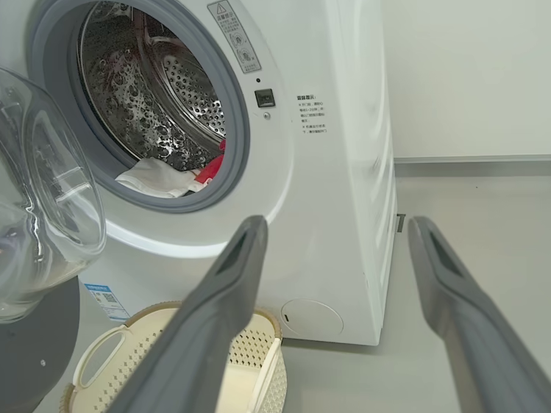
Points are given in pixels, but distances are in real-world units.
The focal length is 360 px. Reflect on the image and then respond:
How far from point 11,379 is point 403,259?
2.402ft

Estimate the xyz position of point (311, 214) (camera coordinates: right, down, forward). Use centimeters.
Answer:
(5.0, 1.1, 50.7)

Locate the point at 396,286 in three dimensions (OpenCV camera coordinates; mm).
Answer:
(268, 177, 776)

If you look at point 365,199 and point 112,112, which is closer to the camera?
point 365,199

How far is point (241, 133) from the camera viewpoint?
48.9cm

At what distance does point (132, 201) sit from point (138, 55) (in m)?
0.303

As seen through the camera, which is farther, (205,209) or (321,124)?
(205,209)

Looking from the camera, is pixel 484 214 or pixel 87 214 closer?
pixel 87 214

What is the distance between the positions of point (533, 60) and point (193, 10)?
826 mm

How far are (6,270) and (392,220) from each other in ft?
2.342

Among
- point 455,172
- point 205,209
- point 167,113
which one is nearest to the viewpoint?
point 205,209

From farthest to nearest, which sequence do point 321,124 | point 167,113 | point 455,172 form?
point 455,172, point 167,113, point 321,124

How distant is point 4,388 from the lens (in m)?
0.336

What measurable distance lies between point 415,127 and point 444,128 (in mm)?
81

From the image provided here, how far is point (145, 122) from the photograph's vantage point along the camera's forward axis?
0.724 meters

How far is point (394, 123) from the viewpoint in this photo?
3.360 ft

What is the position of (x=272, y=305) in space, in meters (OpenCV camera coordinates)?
(-0.005, 0.175, 0.649)

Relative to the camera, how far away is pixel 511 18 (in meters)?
0.788

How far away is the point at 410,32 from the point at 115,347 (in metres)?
0.930

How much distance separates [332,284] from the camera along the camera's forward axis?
1.881ft

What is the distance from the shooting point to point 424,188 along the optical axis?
1.095 metres

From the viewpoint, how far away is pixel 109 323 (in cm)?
89.7

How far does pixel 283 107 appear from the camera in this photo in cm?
44.7
